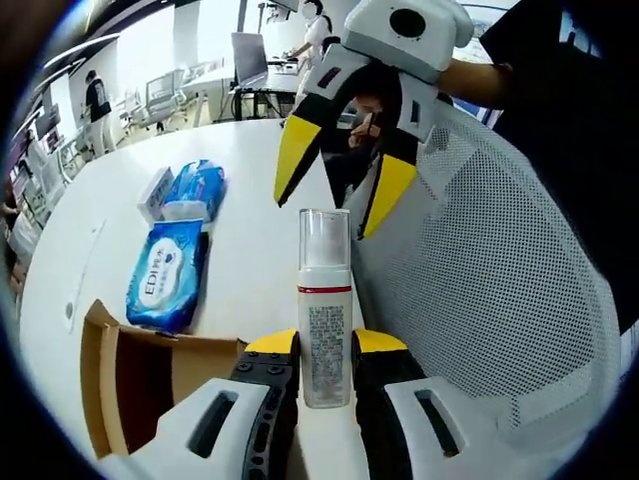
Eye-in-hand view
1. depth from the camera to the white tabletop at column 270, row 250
About 32.0 centimetres.
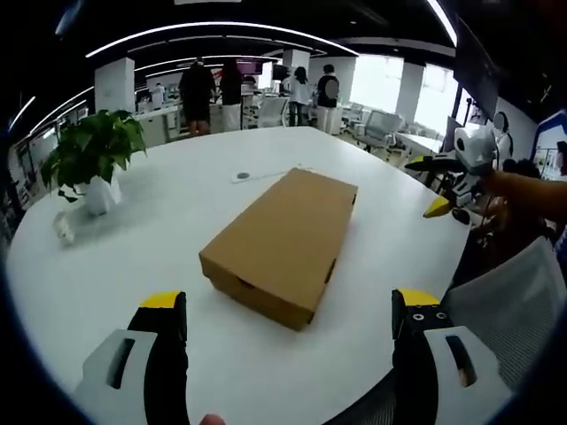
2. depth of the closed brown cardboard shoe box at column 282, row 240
About 24.6 centimetres.
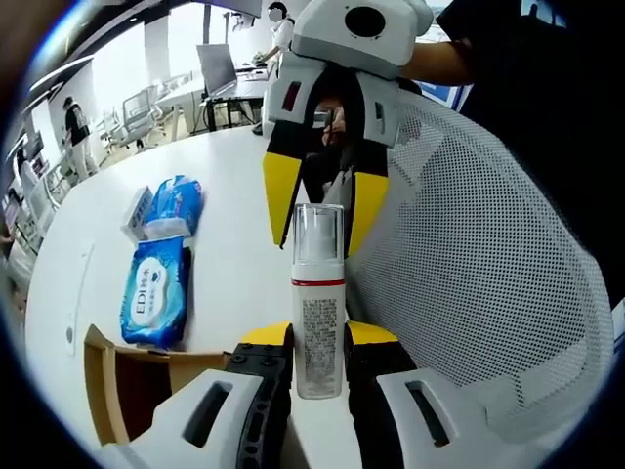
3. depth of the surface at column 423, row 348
About 18.4 centimetres.
